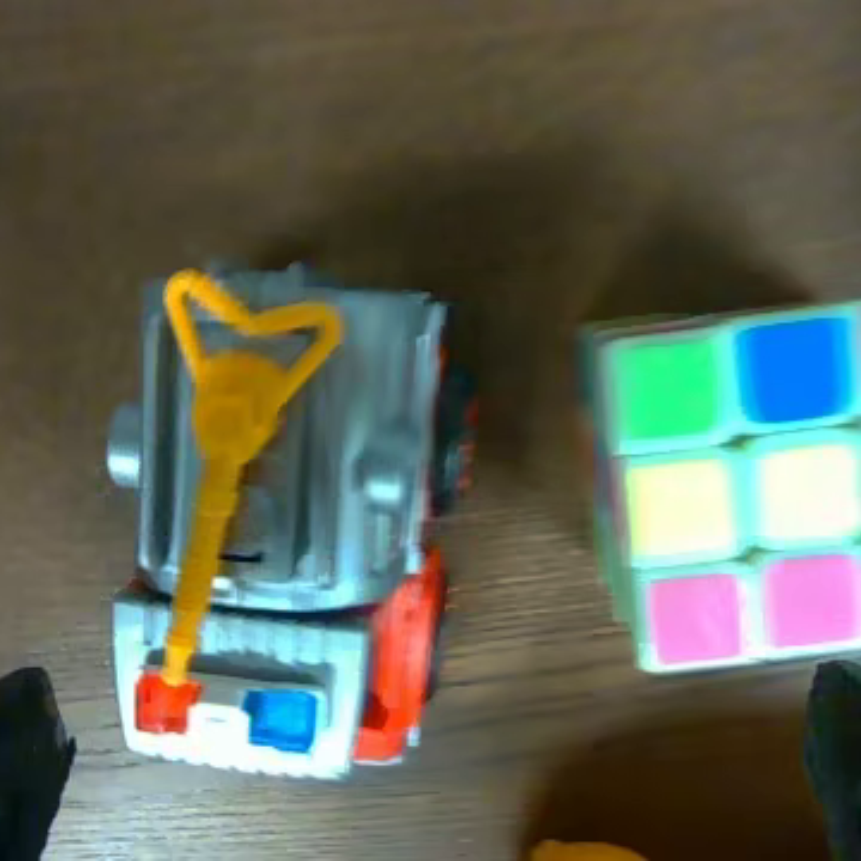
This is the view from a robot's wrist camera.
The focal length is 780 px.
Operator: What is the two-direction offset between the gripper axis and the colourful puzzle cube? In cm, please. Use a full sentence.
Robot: Lining up the fingers on the colourful puzzle cube means moving them 5.4cm to the right and 2.2cm up.
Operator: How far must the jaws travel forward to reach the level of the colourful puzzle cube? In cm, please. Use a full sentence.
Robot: The along-axis distance from the fingertips to the colourful puzzle cube works out to 3.6cm.
